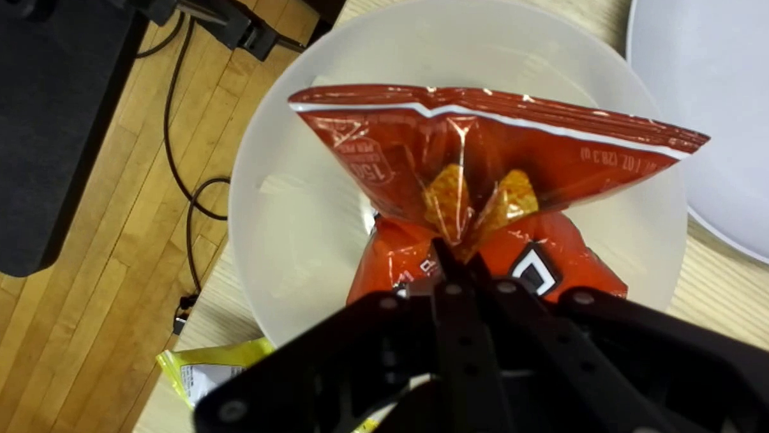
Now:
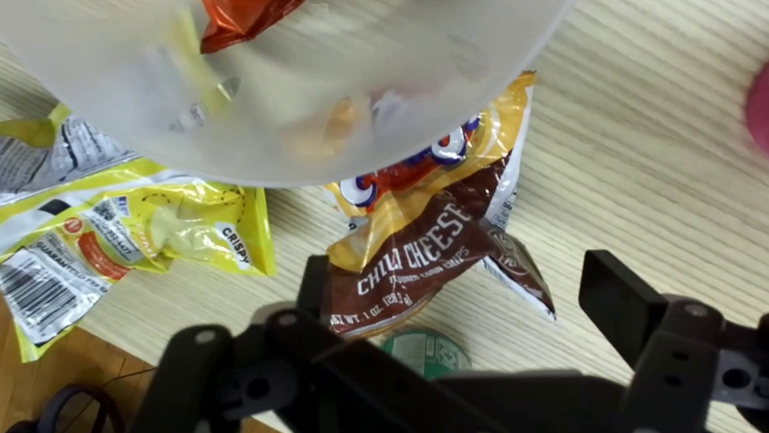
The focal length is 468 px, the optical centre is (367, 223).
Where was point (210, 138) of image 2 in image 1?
hidden
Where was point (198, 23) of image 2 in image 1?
hidden
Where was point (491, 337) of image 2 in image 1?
out of view
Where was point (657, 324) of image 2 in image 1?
on the gripper
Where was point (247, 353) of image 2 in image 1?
on the gripper
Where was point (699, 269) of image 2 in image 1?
out of view
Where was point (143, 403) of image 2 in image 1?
on the gripper
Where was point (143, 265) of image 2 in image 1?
out of view
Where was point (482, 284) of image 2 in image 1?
out of view
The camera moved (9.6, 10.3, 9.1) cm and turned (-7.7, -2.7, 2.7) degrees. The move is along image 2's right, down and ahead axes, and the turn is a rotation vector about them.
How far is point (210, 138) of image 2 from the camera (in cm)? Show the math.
In image 1: hidden, so can't triangulate
Estimated depth: about 17.3 cm
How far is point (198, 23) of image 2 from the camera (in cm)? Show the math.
In image 1: hidden, so can't triangulate
Estimated depth: about 20.2 cm
